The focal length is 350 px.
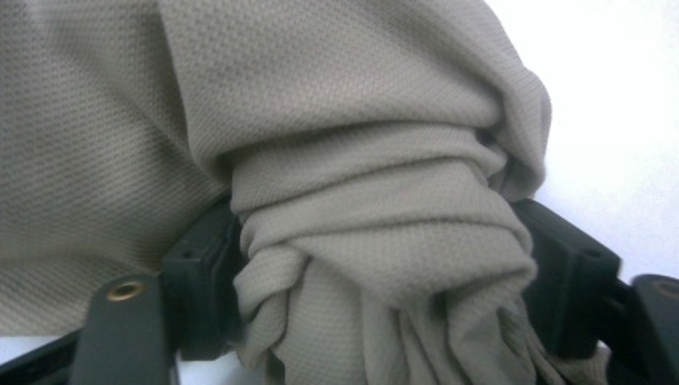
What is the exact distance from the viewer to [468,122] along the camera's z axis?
0.071 metres

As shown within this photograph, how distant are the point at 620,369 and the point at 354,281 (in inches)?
2.13

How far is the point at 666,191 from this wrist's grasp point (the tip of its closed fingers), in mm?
102

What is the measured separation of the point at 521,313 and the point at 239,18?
0.077 metres

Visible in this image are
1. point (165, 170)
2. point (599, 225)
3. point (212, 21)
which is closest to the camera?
point (212, 21)

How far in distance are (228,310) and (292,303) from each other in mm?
16

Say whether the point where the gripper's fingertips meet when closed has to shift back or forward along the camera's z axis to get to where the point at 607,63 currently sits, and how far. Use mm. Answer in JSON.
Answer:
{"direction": "forward", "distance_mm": 32}

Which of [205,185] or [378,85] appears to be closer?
[378,85]

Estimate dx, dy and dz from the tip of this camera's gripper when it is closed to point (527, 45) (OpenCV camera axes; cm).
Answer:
(7.3, -7.2, 3.9)

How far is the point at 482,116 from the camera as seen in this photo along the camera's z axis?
0.233 ft

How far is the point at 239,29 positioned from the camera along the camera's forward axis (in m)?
0.061

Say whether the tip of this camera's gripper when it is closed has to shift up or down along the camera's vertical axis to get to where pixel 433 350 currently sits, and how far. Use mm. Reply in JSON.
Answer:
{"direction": "down", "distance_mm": 20}

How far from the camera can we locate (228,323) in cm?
7.4

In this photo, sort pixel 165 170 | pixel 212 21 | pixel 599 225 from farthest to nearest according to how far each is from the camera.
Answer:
1. pixel 599 225
2. pixel 165 170
3. pixel 212 21

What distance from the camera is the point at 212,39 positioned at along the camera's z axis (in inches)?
2.39

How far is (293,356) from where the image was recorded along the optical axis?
67mm

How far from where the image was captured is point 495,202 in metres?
0.064

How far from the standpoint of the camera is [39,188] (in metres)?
0.074

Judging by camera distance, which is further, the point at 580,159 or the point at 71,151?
the point at 580,159

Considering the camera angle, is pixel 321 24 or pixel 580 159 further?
pixel 580 159

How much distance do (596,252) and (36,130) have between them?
117mm

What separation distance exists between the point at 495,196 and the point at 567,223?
0.094ft

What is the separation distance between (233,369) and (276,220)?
0.132ft

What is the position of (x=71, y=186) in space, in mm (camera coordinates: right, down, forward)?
(-59, -1, 76)

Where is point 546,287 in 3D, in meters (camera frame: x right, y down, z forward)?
(0.045, 0.020, 0.074)

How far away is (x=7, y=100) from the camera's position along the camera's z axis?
2.70 inches

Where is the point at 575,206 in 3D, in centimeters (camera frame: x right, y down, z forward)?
(8.0, 0.4, 11.6)
